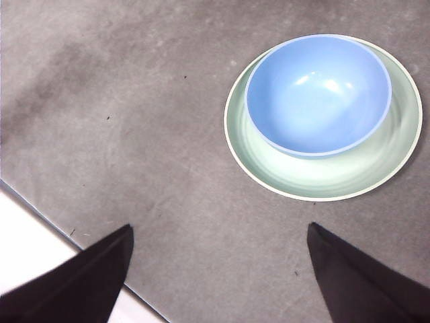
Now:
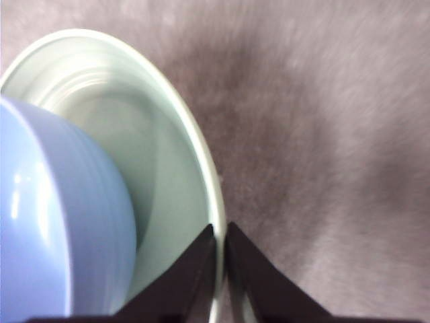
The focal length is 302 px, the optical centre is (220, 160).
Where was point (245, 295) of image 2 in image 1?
on the gripper
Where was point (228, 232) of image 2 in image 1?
on the gripper
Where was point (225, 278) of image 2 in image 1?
on the gripper
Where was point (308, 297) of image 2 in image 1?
on the gripper
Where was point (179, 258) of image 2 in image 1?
on the gripper
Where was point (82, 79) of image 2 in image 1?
out of view
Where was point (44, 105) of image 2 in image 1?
out of view
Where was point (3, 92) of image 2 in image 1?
out of view
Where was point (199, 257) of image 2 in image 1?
on the gripper
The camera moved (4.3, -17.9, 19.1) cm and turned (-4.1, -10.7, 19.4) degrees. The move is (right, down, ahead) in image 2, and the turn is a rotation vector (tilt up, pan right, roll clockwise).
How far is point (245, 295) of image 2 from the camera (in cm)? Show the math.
In image 1: it moves with the camera, so can't triangulate
Estimated depth: about 8.0 cm
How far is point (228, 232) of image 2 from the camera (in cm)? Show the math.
In image 1: it moves with the camera, so can't triangulate
Estimated depth: about 11.3 cm
